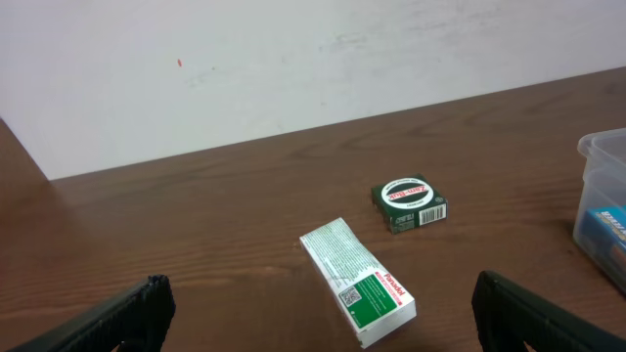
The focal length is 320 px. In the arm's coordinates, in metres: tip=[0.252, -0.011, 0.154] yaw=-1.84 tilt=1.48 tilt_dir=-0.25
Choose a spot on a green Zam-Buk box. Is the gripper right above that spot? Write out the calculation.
Green Zam-Buk box: at (412, 204)
Where the gripper would land: below the image
Error right in the image ~ 0.080 m
Error up in the image ~ 0.207 m
Image right, in the arm's axes = (cos(yaw), sin(yaw)) = (cos(-1.84), sin(-1.84)) = (-0.266, -0.964)
Image up, in the arm's axes = (-sin(yaw), cos(yaw)) = (0.964, -0.266)
Move = error right * image right + error up * image up = 0.080 * (-0.266, -0.964) + 0.207 * (0.964, -0.266) = (0.178, -0.132) m
Goal = tip + move = (0.252, -0.011) + (0.178, -0.132) = (0.430, -0.143) m
Distance to move = sqrt(0.178**2 + (-0.132)**2) = 0.222 m
Lined up (within 0.02 m)? 0.222 >= 0.02, so no
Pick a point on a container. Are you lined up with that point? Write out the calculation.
Container: at (601, 220)
Where the gripper would land: below the image
Error right in the image ~ 0.206 m
Error up in the image ~ 0.127 m
Image right, in the arm's axes = (cos(yaw), sin(yaw)) = (cos(-1.84), sin(-1.84)) = (-0.266, -0.964)
Image up, in the arm's axes = (-sin(yaw), cos(yaw)) = (0.964, -0.266)
Move = error right * image right + error up * image up = 0.206 * (-0.266, -0.964) + 0.127 * (0.964, -0.266) = (0.068, -0.232) m
Goal = tip + move = (0.252, -0.011) + (0.068, -0.232) = (0.320, -0.243) m
Distance to move = sqrt(0.068**2 + (-0.232)**2) = 0.242 m
Lined up (within 0.02 m)? 0.242 >= 0.02, so no
